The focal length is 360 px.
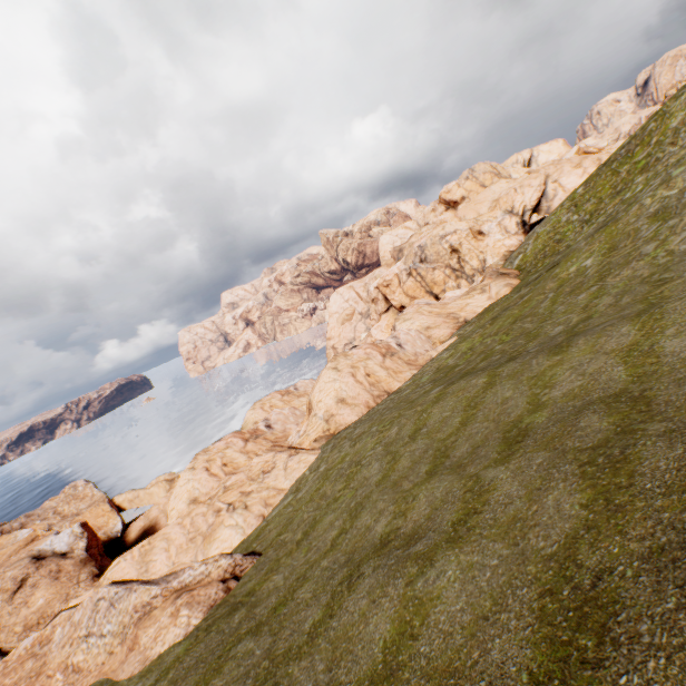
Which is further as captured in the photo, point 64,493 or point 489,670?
point 64,493

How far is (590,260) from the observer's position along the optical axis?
2549 centimetres

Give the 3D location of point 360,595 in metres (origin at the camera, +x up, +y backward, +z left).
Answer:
(-6.15, -8.58, -0.42)

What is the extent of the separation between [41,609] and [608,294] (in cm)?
4524

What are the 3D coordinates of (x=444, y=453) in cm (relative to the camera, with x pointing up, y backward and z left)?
(-416, -1319, -380)

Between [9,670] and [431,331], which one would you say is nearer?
[9,670]

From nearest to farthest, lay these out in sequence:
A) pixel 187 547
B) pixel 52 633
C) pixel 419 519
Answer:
pixel 419 519 → pixel 52 633 → pixel 187 547

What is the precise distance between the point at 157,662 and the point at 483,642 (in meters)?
13.6

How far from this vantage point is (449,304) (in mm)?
50614

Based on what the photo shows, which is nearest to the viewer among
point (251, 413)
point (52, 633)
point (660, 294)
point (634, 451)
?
point (634, 451)

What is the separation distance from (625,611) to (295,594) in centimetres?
1012

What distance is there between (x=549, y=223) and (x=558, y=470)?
57239 mm

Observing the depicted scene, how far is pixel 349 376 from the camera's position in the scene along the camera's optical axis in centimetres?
3352

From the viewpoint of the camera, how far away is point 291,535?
16951mm

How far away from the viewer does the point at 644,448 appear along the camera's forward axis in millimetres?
6324

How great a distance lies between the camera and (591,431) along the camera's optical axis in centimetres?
825

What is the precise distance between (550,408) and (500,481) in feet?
12.9

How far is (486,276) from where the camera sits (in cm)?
5229

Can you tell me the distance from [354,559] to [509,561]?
5.99m

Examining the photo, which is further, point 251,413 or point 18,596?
point 251,413

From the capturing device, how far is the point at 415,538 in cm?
926

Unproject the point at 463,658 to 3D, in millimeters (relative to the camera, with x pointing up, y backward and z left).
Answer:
(-4638, -5140, -1772)

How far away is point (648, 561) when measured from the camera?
4.28 metres
